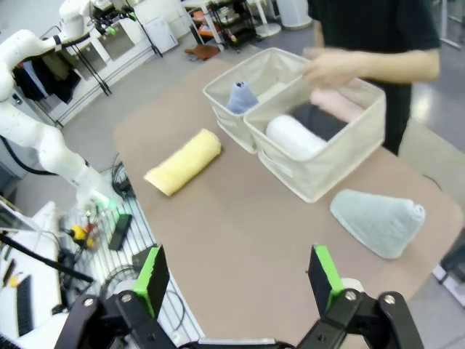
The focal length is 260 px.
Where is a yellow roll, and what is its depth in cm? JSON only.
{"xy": [170, 176], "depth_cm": 69.6}
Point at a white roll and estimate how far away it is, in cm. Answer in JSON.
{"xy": [285, 130], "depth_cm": 61.5}
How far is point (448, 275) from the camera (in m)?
0.998
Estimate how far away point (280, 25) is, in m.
3.083
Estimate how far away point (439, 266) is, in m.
1.066
